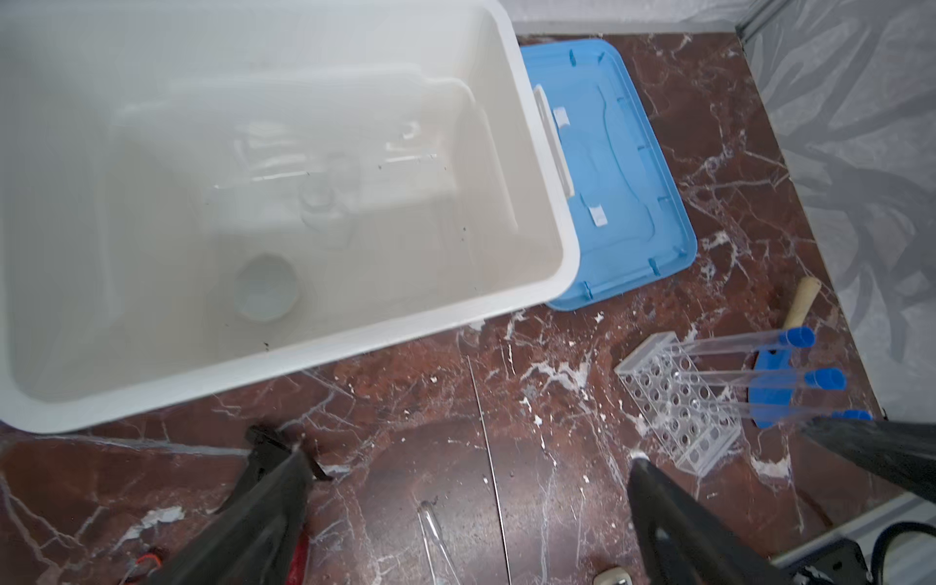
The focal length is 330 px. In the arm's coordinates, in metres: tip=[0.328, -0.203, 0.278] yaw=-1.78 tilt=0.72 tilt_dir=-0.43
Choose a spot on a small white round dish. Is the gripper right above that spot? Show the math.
Small white round dish: at (266, 285)
Where the gripper would land: (413, 404)
Offset right in the picture: about -0.149 m
Offset up in the picture: about 0.108 m
Picture right, in the arm's axes = (cos(yaw), sin(yaw)) = (cos(-1.78), sin(-1.78)) = (-0.208, -0.978)
Picture up, in the arm's axes = (-sin(yaw), cos(yaw)) = (0.978, -0.208)
Move = offset right * picture right + offset up * picture up = -0.149 * (-0.208, -0.978) + 0.108 * (0.978, -0.208) = (0.137, 0.123) m
Target = tip + move = (0.328, -0.203) + (0.137, 0.123) = (0.465, -0.080) m
Distance to move = sqrt(0.137^2 + 0.123^2) = 0.184 m
Lined up (within 0.02 m)? 0.184 >= 0.02, so no
